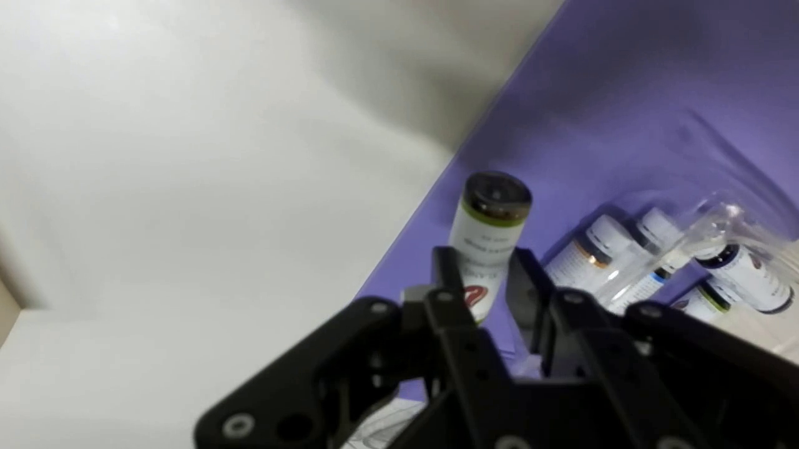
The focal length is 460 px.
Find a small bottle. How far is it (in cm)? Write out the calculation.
Pixel: (733, 264)
Edge pixels: (733, 291), (760, 258)
Apparent size = sqrt((760 - 733)^2 + (291 - 258)^2) = 43 px
True size ≈ 2.5 cm
Distance from the camera = focal length * true size / apparent size = 460 * 2.5 / 43 = 26.7 cm
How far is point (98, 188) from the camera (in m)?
0.203
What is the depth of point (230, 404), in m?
0.086
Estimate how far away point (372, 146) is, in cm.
21.2
